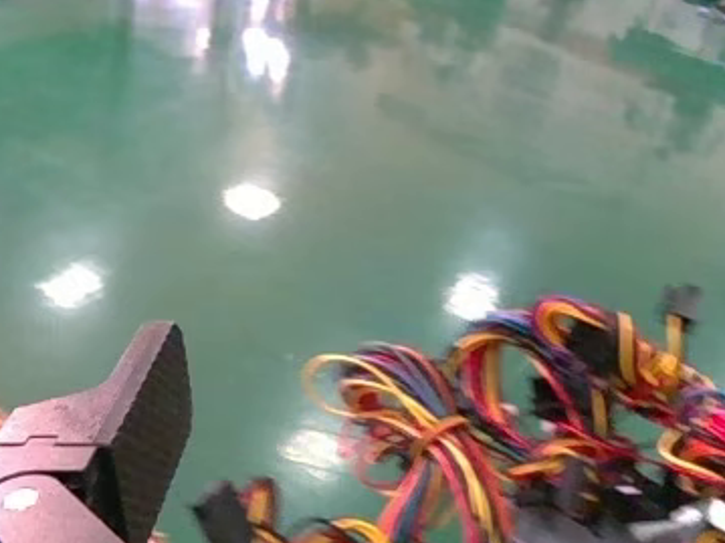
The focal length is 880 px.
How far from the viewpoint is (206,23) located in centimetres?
358.4

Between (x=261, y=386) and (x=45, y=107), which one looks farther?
(x=45, y=107)

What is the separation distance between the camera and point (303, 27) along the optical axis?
371.1 cm

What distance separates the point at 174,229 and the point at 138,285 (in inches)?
10.50

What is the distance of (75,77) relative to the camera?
296.6cm

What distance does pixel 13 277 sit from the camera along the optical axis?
80.69 inches

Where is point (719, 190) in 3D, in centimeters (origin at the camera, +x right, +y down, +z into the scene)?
(129.9, -29.3, 313.6)

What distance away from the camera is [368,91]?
3.26m

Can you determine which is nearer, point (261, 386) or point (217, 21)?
point (261, 386)

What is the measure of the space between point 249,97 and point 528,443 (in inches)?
110.79

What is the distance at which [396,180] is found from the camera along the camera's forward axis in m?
2.75

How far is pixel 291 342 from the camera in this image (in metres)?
2.03

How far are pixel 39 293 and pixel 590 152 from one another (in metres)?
2.00

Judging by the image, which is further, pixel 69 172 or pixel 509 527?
pixel 69 172

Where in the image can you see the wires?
[520,471]

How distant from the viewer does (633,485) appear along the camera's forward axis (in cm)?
35.4

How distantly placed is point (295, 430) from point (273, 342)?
0.931ft

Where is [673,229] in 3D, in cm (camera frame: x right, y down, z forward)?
(101.1, -13.7, 281.2)
